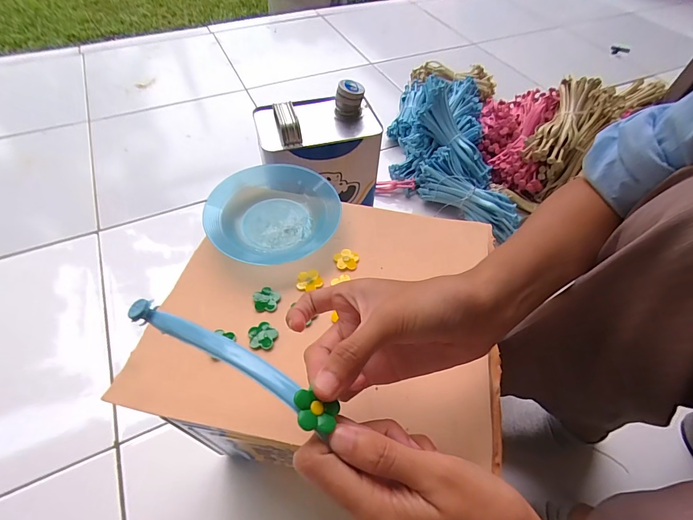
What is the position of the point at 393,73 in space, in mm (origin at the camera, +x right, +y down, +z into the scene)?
(149, -590, 1133)

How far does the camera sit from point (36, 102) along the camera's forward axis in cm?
104.8

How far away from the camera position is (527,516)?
0.515 feet

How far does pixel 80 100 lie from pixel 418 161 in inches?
41.39

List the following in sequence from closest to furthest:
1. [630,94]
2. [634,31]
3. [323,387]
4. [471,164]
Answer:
[323,387] < [471,164] < [630,94] < [634,31]

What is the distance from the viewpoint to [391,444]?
16.2cm

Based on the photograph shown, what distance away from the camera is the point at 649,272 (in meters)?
0.225

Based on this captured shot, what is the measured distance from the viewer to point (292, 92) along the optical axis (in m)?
1.004

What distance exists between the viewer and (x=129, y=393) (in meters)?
0.261

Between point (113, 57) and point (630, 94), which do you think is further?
point (113, 57)

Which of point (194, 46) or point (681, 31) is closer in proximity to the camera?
point (194, 46)

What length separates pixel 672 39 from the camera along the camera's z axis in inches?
56.81

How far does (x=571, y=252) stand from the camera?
0.853ft

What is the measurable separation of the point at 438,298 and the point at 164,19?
85.96 inches

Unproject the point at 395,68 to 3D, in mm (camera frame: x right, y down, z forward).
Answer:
(152, -598, 1117)

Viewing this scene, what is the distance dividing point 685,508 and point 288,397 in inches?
9.15

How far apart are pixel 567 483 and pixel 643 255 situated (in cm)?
38.0

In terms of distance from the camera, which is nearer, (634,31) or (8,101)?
(8,101)

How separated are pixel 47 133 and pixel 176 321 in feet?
3.110

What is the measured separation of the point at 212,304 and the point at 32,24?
2.120m

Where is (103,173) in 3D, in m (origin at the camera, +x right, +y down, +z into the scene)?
(-0.738, -0.264, 1.085)

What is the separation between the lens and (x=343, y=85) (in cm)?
47.4

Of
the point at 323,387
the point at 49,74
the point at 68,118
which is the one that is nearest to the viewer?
the point at 323,387
